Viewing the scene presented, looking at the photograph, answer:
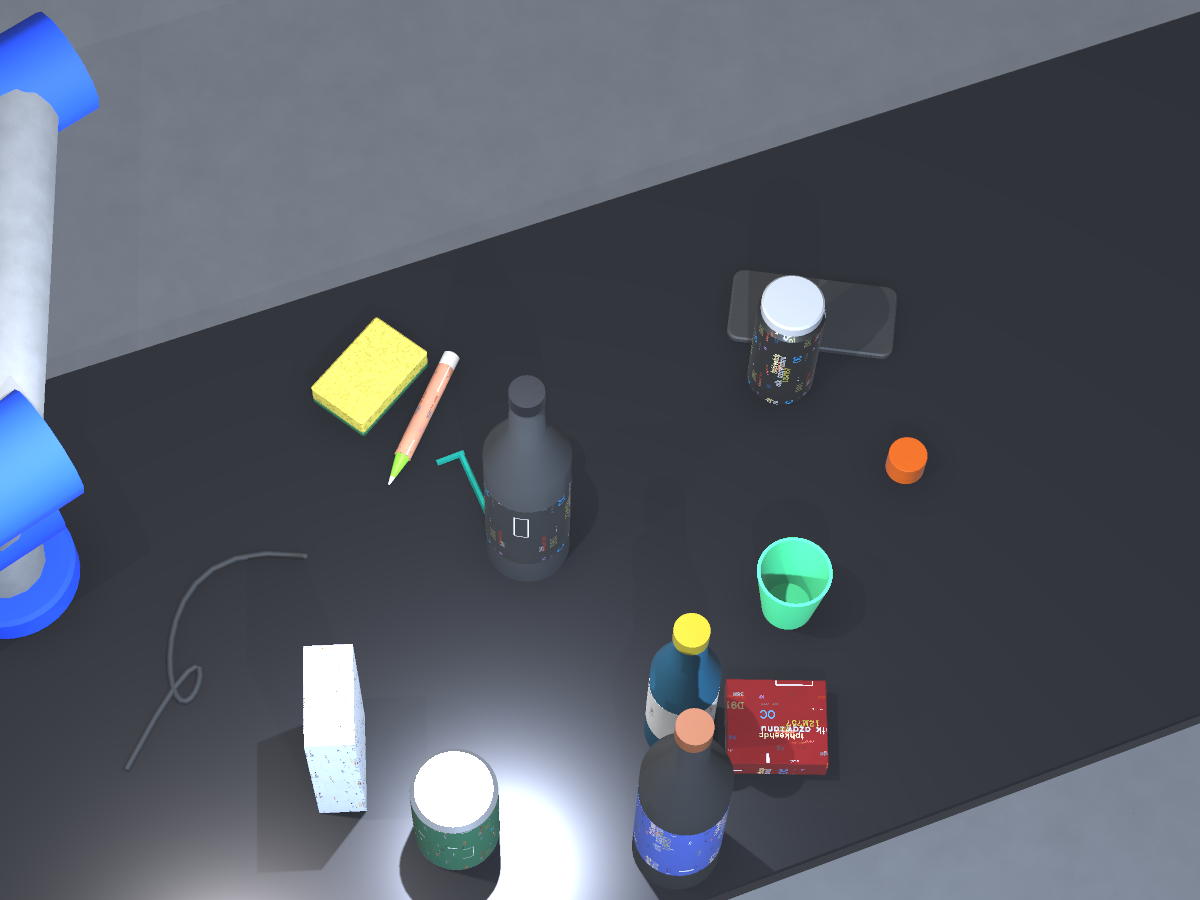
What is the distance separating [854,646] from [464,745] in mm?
361

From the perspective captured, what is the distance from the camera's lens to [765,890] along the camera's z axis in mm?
2929

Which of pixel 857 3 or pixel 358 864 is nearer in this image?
pixel 358 864

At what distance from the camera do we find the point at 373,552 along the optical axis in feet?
7.771

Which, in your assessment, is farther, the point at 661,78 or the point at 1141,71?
the point at 661,78

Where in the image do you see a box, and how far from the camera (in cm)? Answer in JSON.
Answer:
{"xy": [776, 726], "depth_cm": 227.3}

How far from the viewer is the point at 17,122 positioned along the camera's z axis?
2143mm

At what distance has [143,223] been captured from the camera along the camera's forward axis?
3.295m

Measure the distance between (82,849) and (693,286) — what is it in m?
0.778

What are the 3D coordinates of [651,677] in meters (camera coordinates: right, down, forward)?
(0.043, 0.190, 2.172)

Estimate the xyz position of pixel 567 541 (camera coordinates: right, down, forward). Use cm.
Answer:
(-2.9, 8.2, 234.3)

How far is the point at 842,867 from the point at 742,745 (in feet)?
2.385

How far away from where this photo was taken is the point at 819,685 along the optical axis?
7.517ft

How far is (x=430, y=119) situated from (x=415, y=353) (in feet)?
3.294

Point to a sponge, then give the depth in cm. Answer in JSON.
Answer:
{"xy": [369, 376], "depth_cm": 241.7}

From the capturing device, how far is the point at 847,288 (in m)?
2.492

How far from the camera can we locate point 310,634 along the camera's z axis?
2332 mm

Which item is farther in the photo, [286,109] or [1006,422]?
[286,109]

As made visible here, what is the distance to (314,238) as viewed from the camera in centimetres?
329.1
